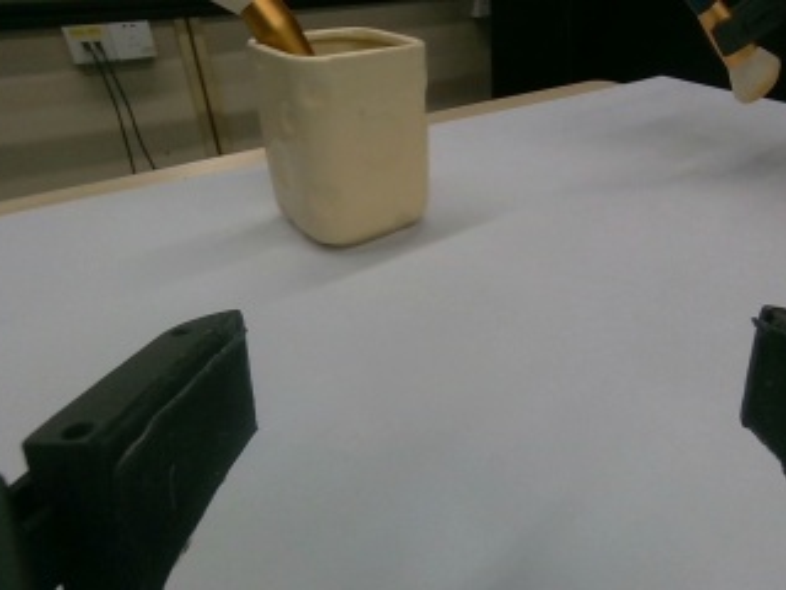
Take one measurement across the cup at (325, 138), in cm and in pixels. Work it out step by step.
Real size ≈ 9.3 cm
Endpoints: (267, 147), (425, 125)
Size in pixels = √((425 - 267)² + (147 - 125)²) = 160 px
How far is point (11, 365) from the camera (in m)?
0.24
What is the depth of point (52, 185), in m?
1.22
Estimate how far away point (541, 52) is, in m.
1.45
